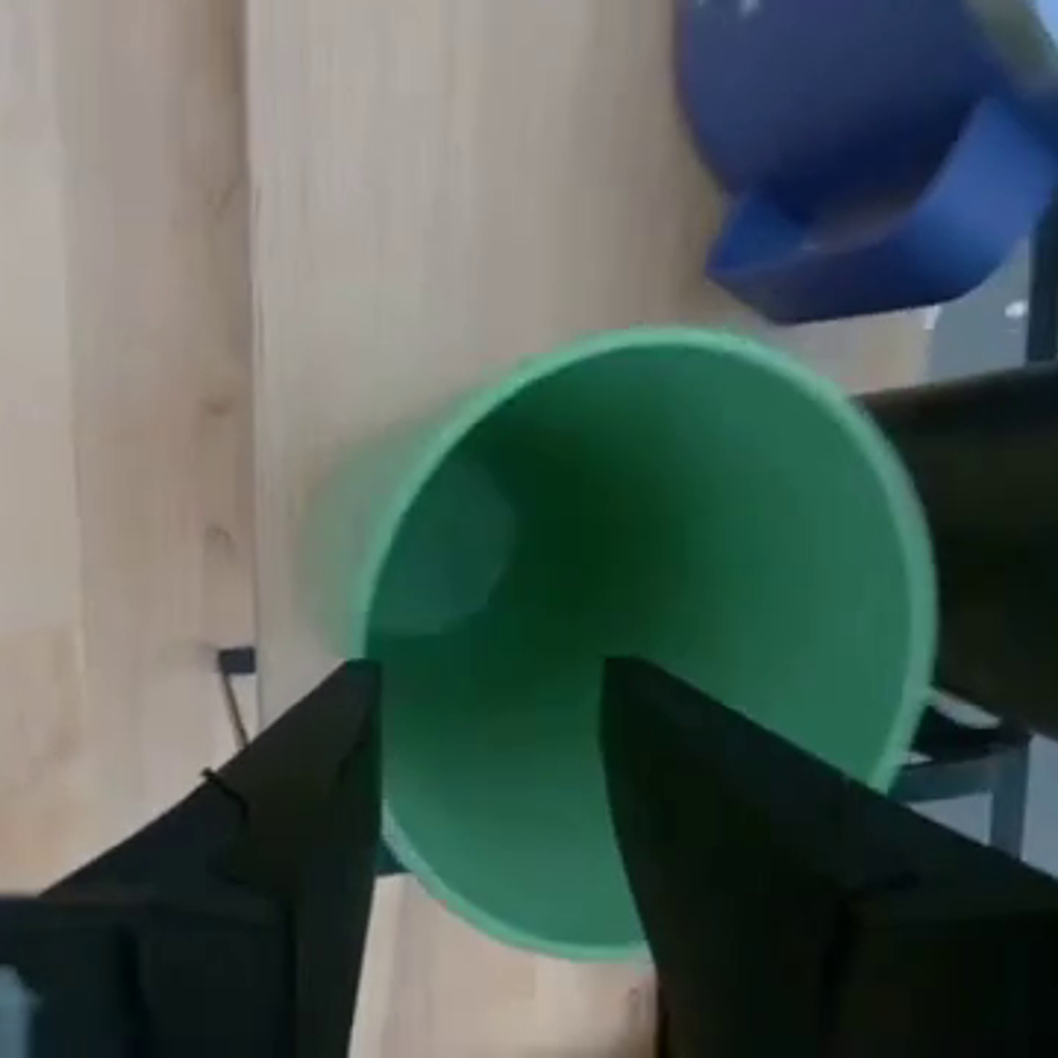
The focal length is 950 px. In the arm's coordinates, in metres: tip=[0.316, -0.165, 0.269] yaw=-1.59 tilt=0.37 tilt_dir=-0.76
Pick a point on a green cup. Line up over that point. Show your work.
Green cup: at (533, 501)
Spot straight below the gripper: (306, 563)
Gap right in the picture: about 0.055 m
Gap up in the picture: about 0.016 m
Picture right, in the arm's axes = (cos(yaw), sin(yaw)) = (cos(-1.59), sin(-1.59)) = (-0.019, -1.000)
Picture up, in the arm's axes = (-sin(yaw), cos(yaw)) = (1.000, -0.019)
Move = gap right * picture right + gap up * picture up = 0.055 * (-0.019, -1.000) + 0.016 * (1.000, -0.019) = (0.015, -0.055) m
New position = tip + move = (0.316, -0.165) + (0.015, -0.055) = (0.331, -0.220) m
Distance to move = sqrt(0.015^2 + (-0.055)^2) = 0.057 m
Lined up already (within 0.02 m)? 0.057 >= 0.02, so no
